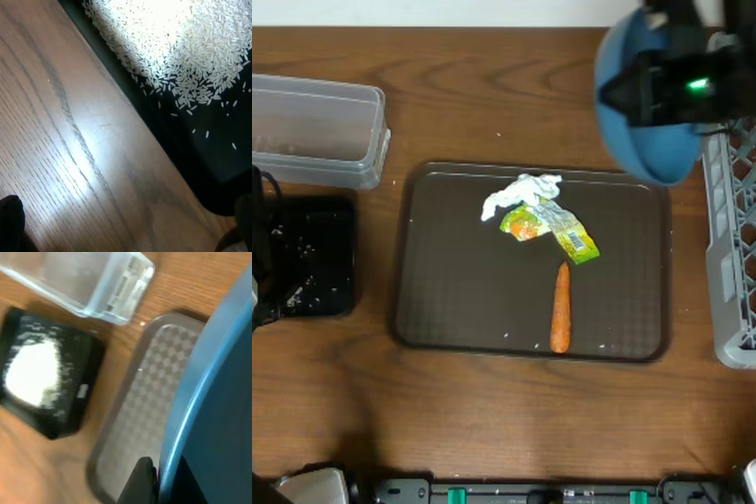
**Ranking pixel (44, 302) and pixel (148, 432) by distance from the camera, which comes out farther?
a) pixel (148, 432) b) pixel (44, 302)**
b) pixel (44, 302)

**How far does the camera sit from pixel (120, 478)?
a) 51 cm b) 24 cm c) 109 cm d) 234 cm**
a) 51 cm

**Which is nearer to the camera, would you say: pixel (115, 469) or pixel (57, 456)?
a) pixel (57, 456) b) pixel (115, 469)**
b) pixel (115, 469)

**Let me know the depth of pixel (38, 482).
a) 62 cm b) 40 cm c) 26 cm d) 17 cm**
a) 62 cm

**Estimate how far from the lens pixel (245, 407) is.
a) 8 cm b) 11 cm c) 16 cm**
b) 11 cm

